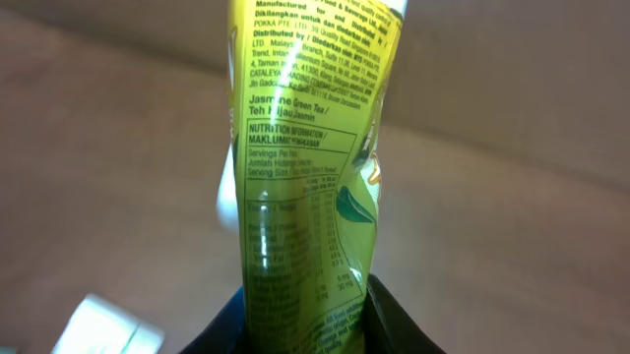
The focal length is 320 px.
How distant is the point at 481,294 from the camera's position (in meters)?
0.31

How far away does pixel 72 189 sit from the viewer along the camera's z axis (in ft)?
1.03

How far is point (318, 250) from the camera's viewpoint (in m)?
0.07

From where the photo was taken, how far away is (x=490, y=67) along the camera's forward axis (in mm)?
275

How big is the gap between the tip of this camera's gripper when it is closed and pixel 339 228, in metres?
0.03

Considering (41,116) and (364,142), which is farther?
(41,116)

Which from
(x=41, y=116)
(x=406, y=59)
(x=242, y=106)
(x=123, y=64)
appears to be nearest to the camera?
(x=242, y=106)

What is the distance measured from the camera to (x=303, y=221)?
0.07 meters

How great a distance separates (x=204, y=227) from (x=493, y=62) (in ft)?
0.99

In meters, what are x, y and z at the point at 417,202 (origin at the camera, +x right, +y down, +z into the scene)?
(0.114, 0.029, 0.343)

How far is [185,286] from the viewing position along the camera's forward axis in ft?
0.95

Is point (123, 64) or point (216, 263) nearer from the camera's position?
point (216, 263)

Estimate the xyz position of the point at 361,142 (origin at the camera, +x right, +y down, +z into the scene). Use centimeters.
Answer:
(1.2, -0.8, 8.0)

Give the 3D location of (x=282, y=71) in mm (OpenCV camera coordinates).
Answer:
(-6, -21, 63)

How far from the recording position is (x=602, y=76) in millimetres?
254

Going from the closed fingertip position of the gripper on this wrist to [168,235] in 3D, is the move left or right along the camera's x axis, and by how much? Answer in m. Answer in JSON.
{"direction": "left", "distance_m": 0.138}

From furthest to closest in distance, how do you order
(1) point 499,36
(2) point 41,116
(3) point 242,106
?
1. (2) point 41,116
2. (1) point 499,36
3. (3) point 242,106

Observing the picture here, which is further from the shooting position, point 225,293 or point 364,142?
point 225,293

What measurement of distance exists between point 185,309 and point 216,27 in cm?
27.3

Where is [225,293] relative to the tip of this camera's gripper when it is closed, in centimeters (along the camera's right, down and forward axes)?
(-7.9, 7.4, 19.8)

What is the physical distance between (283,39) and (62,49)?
1.435 feet

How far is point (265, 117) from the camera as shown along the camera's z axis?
0.06 metres

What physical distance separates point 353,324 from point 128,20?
0.40m

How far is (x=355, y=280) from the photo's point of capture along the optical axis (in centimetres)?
7.9

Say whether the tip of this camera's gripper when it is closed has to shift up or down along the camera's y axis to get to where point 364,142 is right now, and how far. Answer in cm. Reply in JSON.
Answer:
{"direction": "up", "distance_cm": 4.3}

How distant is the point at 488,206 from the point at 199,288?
31.1 cm

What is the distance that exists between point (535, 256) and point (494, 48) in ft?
0.73
